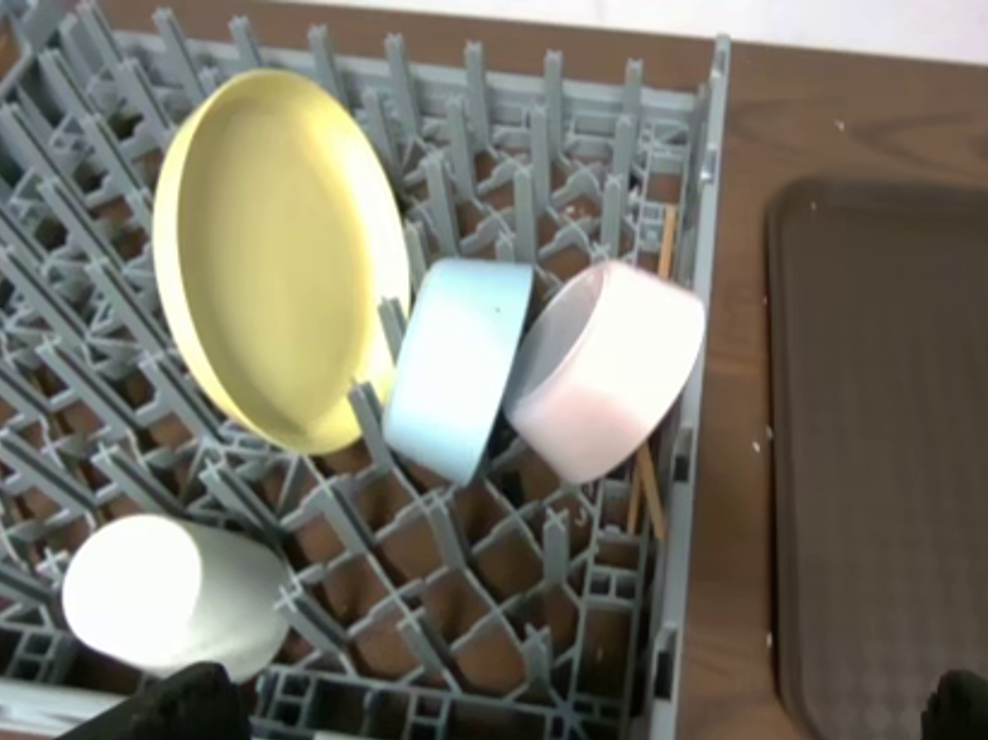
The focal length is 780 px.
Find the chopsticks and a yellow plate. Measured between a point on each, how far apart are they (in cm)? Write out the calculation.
Chopsticks: at (647, 469), depth ~ 37.6 cm
Yellow plate: at (277, 253), depth ~ 38.9 cm
Difference across the image ~ 21.3 cm
Depth difference = 38.9 - 37.6 = 1.3 cm
Straight-line distance = sqrt(difference across the image**2 + depth difference**2) = sqrt(21.3**2 + 1.3**2) = 21.3 cm
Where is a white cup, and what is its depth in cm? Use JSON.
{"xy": [169, 597], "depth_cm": 31.8}
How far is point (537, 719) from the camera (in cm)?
38.2
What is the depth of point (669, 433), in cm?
38.1
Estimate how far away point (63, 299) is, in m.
0.475
